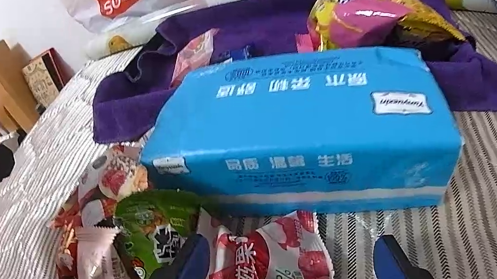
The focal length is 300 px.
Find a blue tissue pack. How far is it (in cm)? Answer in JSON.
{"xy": [306, 125], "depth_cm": 12.9}
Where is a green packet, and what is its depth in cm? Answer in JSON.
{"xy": [158, 227], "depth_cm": 11.9}
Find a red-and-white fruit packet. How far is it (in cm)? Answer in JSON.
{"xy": [266, 276], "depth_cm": 12.1}
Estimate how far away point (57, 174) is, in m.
0.241
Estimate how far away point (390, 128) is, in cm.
12.0
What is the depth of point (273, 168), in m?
0.132
